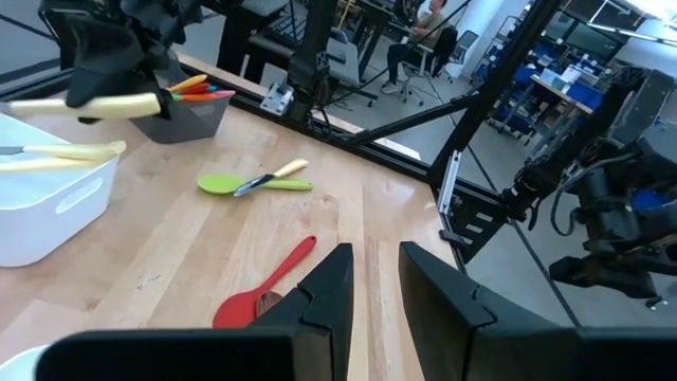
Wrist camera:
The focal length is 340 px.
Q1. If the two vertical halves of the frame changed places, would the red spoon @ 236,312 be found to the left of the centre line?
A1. no

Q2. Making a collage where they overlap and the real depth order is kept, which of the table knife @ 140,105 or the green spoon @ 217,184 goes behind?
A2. the green spoon

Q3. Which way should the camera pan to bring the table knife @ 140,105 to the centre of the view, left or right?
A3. left

